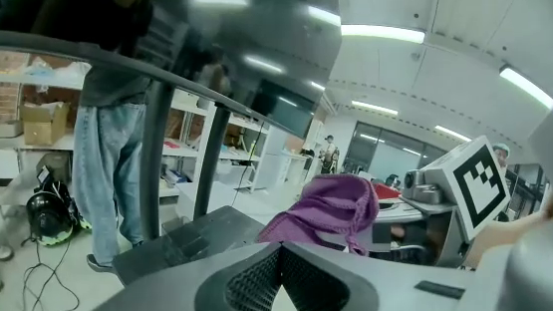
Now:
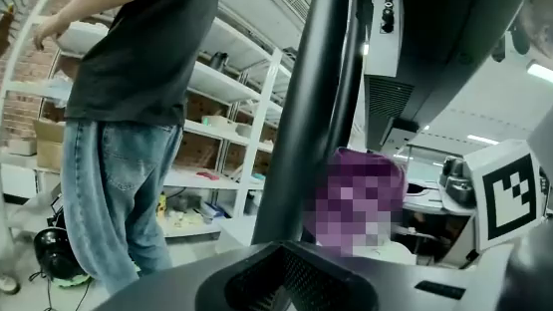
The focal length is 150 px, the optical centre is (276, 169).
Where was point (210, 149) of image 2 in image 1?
[175, 120]
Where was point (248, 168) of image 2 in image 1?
[205, 137]
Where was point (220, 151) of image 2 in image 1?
[184, 122]
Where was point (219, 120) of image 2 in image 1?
[182, 93]
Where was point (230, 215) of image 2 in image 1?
[191, 181]
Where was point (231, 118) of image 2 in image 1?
[192, 91]
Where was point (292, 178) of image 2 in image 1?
[149, 129]
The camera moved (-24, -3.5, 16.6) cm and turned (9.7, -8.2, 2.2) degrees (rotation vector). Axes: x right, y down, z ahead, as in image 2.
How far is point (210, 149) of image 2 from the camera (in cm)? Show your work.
In image 1: (175, 120)
Lens distortion: too large to triangulate
Depth by eye ≈ 170.7 cm
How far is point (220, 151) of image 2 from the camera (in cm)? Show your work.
In image 1: (184, 122)
Lens distortion: too large to triangulate
Depth by eye ≈ 174.5 cm
